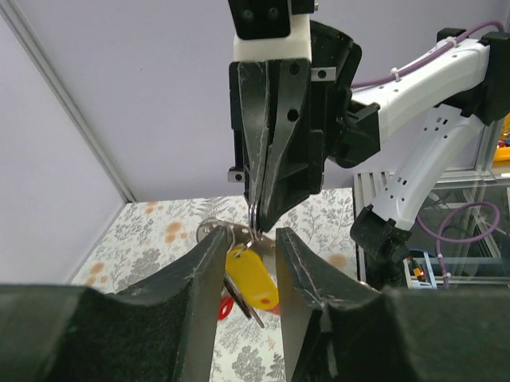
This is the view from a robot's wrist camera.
### fingers to the yellow key at x=245, y=267 how far
32 millimetres

